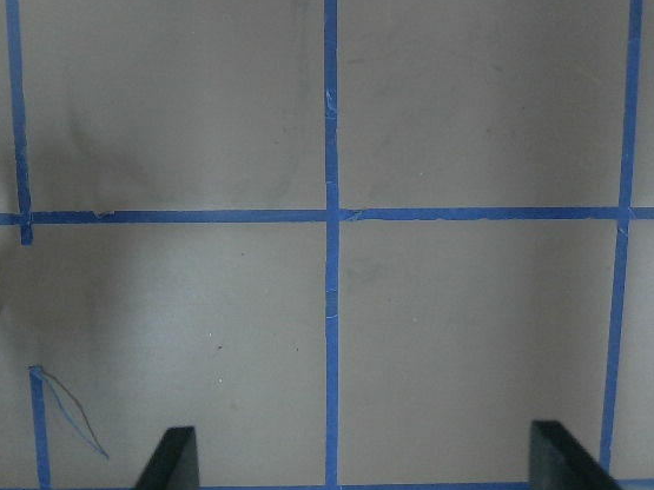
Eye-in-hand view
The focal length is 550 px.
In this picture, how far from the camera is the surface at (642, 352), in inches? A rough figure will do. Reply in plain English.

The distance between the lens and the surface at (642, 352) is 18 inches.

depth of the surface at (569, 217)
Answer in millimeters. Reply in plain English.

The camera sees the surface at (569, 217) at a depth of 448 millimeters.

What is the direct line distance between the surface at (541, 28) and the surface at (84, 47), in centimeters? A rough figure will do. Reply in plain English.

In the real scene, the surface at (541, 28) and the surface at (84, 47) are separated by 35 centimeters, point to point.

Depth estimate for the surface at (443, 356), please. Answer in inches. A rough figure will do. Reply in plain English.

The surface at (443, 356) appears at a camera distance of 18 inches.

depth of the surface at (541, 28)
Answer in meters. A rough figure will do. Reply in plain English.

Looking through the camera, the surface at (541, 28) is about 0.43 meters away.

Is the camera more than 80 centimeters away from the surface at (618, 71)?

No

